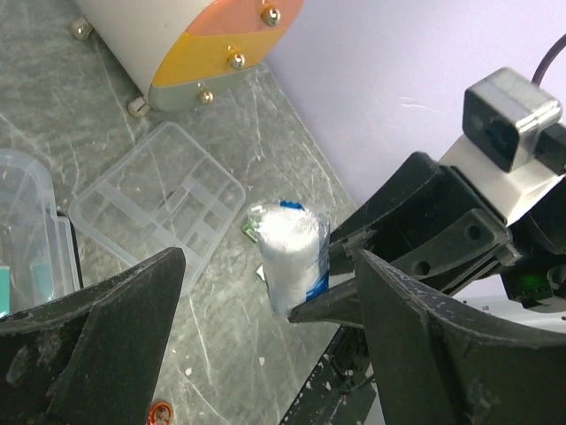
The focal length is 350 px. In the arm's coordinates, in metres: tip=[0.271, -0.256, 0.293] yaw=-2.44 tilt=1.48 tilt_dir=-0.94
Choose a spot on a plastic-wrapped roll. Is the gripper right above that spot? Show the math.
Plastic-wrapped roll: pixel (294, 235)
Spot straight below the gripper: (91, 356)
Offset right in the picture ≈ 0.007 m
Offset up in the picture ≈ 0.015 m
Picture right, in the arm's axes = (cos(yaw), sin(yaw)) = (cos(-2.44), sin(-2.44)) = (-0.764, -0.645)
Picture up, in the arm's axes = (-sin(yaw), cos(yaw)) = (0.645, -0.764)
Move = offset right × picture right + offset up × picture up = 0.007 × (-0.764, -0.645) + 0.015 × (0.645, -0.764) = (0.004, -0.016) m
New position = tip + move = (0.271, -0.256) + (0.004, -0.016) = (0.275, -0.272) m
Length of the move = √(0.004² + (-0.016)²) = 0.016 m
Lined up (within 0.02 m)? 0.016 < 0.02, so yes
